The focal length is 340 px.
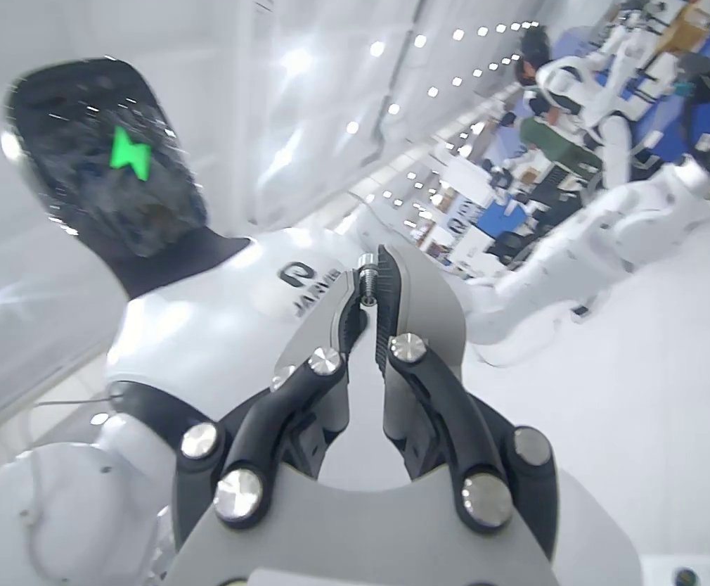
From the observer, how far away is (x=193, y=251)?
1.252ft

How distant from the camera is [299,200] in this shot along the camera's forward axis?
19.046 feet

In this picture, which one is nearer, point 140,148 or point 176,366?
point 176,366

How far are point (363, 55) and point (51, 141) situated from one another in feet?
17.595

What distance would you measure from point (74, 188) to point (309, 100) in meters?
4.894

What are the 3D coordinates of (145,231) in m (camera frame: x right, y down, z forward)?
(-0.227, -0.068, 0.359)

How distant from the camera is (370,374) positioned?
33.3 centimetres

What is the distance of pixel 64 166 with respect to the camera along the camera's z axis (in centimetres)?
31.0

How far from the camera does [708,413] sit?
1.195 meters

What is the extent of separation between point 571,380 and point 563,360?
24.5cm

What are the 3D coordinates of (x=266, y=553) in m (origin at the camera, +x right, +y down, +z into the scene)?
(-0.014, 0.042, 0.056)

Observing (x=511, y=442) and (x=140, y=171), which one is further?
(x=140, y=171)

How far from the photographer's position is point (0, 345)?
3.463 m

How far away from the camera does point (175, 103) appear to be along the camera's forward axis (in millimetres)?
3385

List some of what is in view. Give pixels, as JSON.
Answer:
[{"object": "small screw", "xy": [368, 274]}]

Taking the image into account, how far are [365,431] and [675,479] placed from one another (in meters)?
1.500

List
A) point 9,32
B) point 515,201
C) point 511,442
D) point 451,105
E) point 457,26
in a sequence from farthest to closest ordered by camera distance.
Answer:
point 451,105, point 457,26, point 515,201, point 9,32, point 511,442

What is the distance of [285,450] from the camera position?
7.5 centimetres
